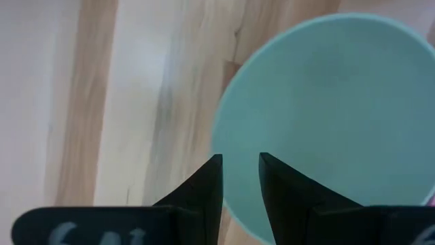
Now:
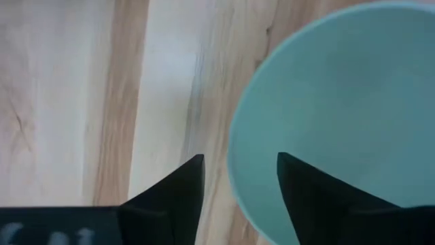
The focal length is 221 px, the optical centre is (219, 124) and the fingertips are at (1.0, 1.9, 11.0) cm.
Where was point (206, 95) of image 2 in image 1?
[175, 95]
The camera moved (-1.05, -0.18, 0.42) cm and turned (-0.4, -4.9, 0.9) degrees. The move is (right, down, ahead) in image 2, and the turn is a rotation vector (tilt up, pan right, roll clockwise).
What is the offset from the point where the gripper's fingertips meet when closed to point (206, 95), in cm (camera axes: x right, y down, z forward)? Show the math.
Match in image 1: (175, 95)
Lens distortion: small, but there's too little parallax to triangulate reliably
Estimated depth ~ 18.5 cm
Right of the camera = (x - centre x) * depth / focal length = (206 - 219) * 18.5 / 221 = -1.1 cm
Down from the camera = (y - centre y) * depth / focal length = (95 - 124) * 18.5 / 221 = -2.4 cm
Offset = (right, down, depth) - fingertips = (-1.1, -2.4, 18.5) - (1.0, 1.9, 11.0) = (-2.1, -4.3, 7.5) cm
Between the fingers? no
